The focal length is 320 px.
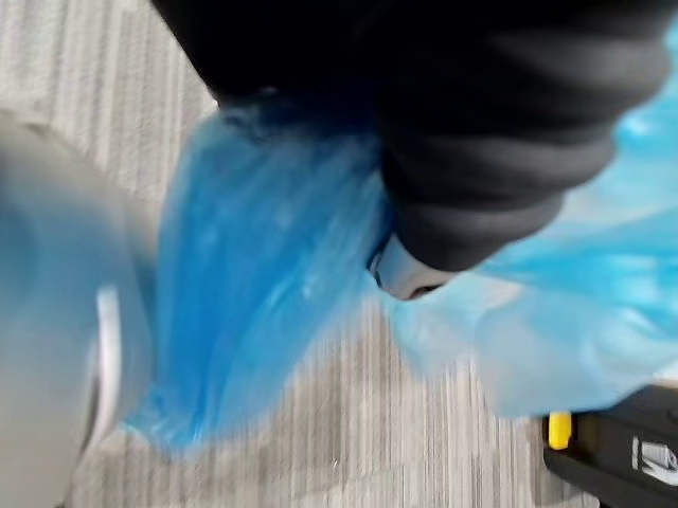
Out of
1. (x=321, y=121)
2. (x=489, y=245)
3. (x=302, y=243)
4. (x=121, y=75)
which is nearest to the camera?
(x=489, y=245)

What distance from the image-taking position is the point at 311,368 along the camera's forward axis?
0.616m

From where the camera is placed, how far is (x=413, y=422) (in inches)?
28.85

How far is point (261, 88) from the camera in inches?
3.39

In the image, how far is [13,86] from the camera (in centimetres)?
40.9

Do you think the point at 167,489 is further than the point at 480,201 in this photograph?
Yes

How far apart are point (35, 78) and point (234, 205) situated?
547mm

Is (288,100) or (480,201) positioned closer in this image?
(480,201)

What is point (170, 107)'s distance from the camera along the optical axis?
1.637 ft

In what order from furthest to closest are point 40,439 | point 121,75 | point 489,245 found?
point 121,75 > point 40,439 > point 489,245

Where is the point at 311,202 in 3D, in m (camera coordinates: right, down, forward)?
(-0.012, -0.020, 0.104)

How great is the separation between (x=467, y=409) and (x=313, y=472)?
16.80 inches

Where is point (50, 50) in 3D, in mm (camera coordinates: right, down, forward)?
(-412, -294, 431)

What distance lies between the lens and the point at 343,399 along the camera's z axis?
0.647 meters

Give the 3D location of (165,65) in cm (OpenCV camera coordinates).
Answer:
(-28.6, -31.0, 49.9)

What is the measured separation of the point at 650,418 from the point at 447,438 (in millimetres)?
431

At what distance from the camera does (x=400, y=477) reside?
2.326 feet

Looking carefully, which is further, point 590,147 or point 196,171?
point 196,171

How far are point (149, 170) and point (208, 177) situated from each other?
46.8 cm

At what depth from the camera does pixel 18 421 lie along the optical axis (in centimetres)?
16.0

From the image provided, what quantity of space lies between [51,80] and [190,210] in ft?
1.735

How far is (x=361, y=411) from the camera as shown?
0.668 metres

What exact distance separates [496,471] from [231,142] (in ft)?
3.442
